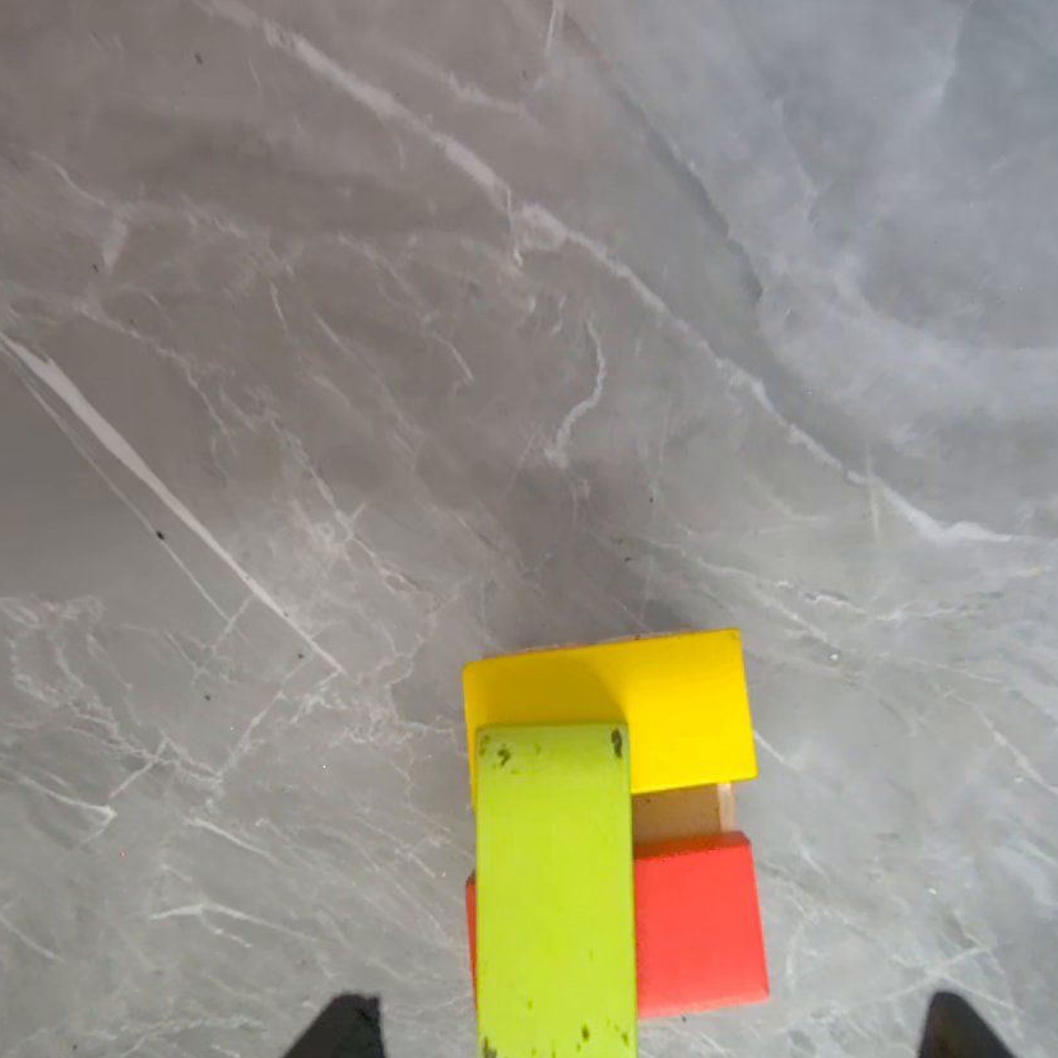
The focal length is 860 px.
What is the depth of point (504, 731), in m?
0.166
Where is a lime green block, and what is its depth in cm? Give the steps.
Position in the image: (556, 906)
Edges: (479, 904), (633, 900)
Size in the image = sqrt((633 - 479)**2 + (904 - 900)**2) = 154 px
Actual size ~ 2.9 cm
Distance from the camera = focal length * actual size / size in the image = 860 * 2.9 / 154 = 16.2 cm
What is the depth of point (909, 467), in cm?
25.4
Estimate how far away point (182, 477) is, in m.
0.246
